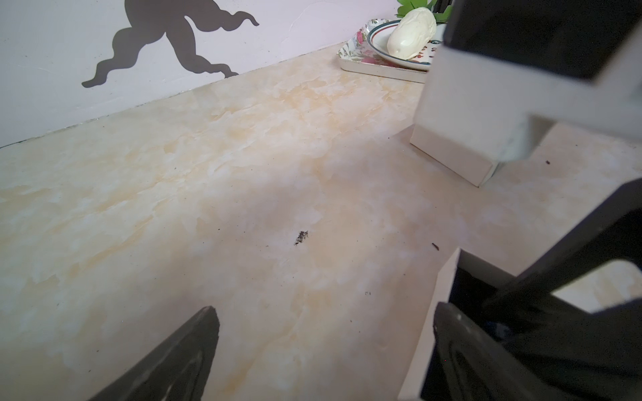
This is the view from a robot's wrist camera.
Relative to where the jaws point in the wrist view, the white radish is 13.5 cm up.
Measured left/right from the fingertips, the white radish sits 12.9 cm right.
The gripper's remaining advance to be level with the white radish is 31.4 cm.
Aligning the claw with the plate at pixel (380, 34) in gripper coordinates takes 9.2 cm right and 13.7 cm up.
